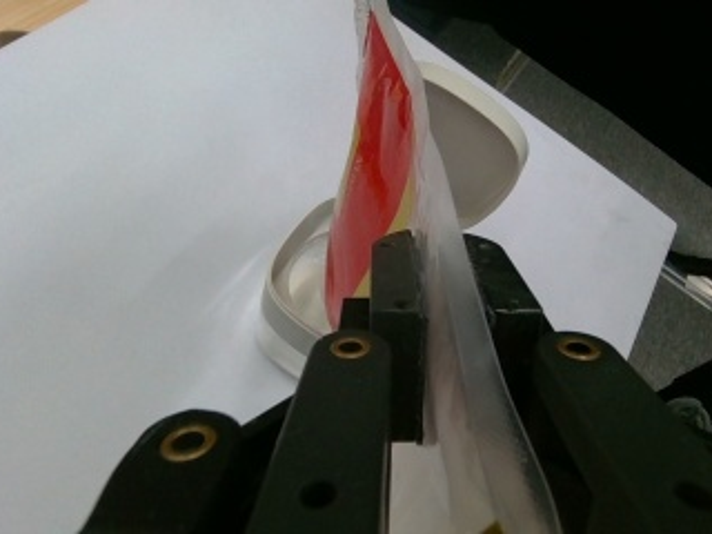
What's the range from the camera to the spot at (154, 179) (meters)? 0.338 meters
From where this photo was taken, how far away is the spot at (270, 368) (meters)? 0.307 meters
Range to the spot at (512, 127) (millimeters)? 187 millimeters
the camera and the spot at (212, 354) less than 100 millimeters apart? nope
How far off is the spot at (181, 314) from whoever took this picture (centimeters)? 30.7 centimeters
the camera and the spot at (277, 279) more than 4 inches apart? yep
